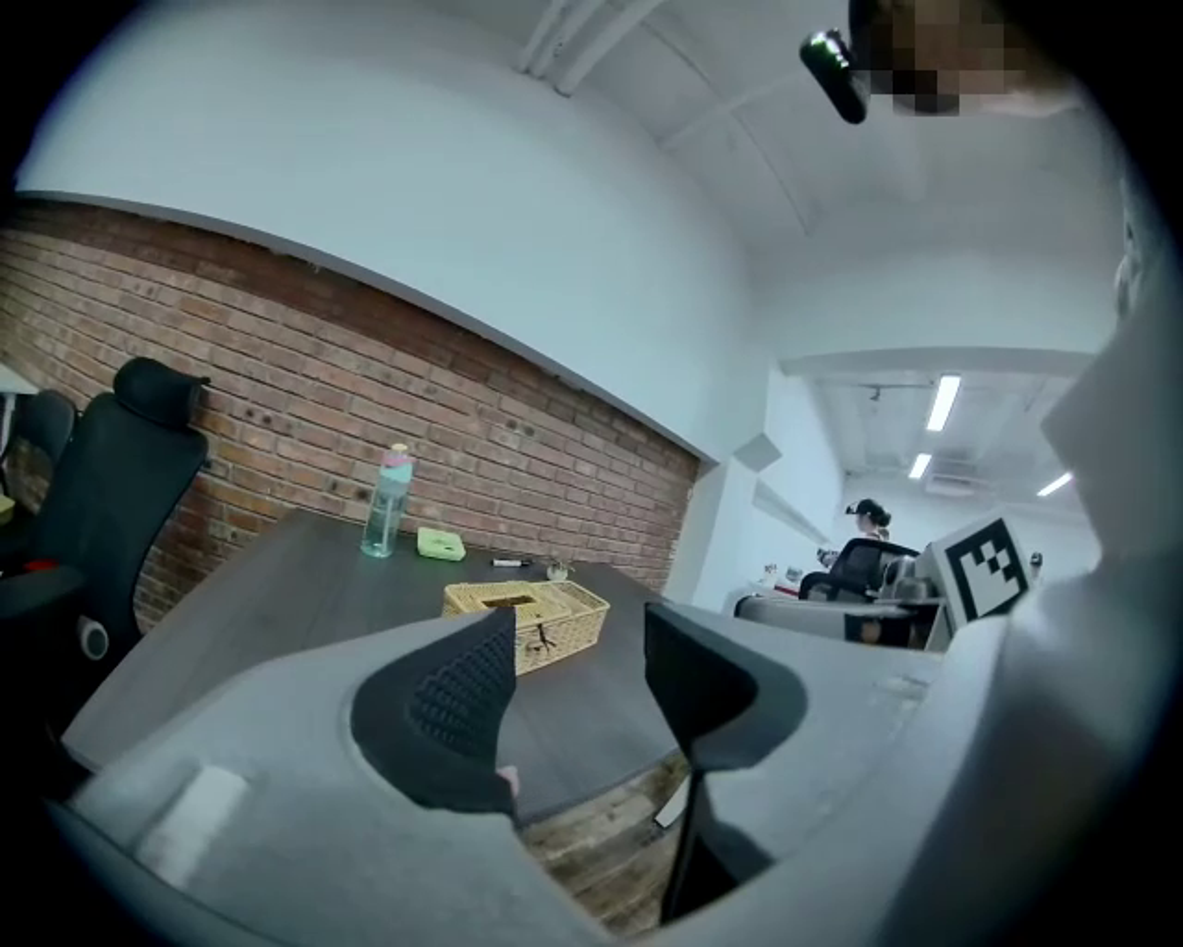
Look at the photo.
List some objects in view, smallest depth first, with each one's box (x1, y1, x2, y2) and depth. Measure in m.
1. yellow wicker basket: [442, 581, 610, 675], 0.407 m
2. clear water bottle: [360, 444, 412, 559], 0.570 m
3. green case: [418, 527, 466, 560], 0.714 m

